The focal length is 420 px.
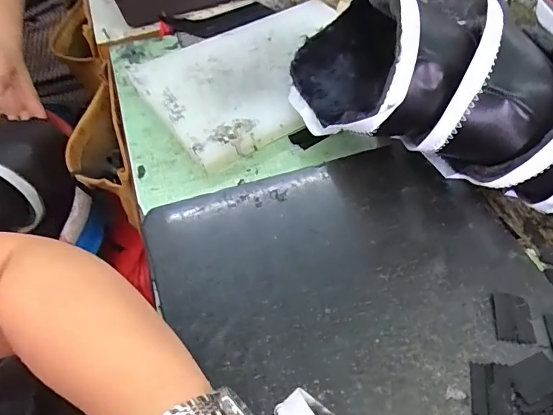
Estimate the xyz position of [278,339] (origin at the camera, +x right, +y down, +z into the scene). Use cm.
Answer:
(0.2, 10.1, 31.4)

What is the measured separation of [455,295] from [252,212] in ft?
0.645

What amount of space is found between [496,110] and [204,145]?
0.300m

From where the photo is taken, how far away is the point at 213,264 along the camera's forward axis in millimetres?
357

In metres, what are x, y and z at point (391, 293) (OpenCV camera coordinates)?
(0.095, 0.071, 0.329)

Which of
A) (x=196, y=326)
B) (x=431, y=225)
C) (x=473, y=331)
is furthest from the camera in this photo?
(x=431, y=225)

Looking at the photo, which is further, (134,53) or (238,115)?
(134,53)

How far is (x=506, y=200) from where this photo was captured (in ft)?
1.359

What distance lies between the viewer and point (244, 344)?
315 millimetres

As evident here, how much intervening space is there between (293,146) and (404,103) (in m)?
0.183

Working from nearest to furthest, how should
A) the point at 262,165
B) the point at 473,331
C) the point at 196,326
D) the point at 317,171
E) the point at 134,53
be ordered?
the point at 473,331
the point at 196,326
the point at 317,171
the point at 262,165
the point at 134,53

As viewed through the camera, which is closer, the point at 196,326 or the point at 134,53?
the point at 196,326

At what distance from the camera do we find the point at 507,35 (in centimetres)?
33.5

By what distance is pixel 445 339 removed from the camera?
29.6 cm

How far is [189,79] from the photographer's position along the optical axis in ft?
1.896

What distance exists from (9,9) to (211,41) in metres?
0.555

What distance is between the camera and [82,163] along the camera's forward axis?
0.674m

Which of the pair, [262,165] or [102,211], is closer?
[262,165]

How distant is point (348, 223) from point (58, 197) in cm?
46.5

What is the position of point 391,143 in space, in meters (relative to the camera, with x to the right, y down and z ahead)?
(0.124, -0.068, 0.441)

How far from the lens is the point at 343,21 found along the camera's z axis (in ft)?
1.720

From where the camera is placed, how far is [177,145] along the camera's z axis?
0.519 metres

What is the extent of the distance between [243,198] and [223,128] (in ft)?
0.384
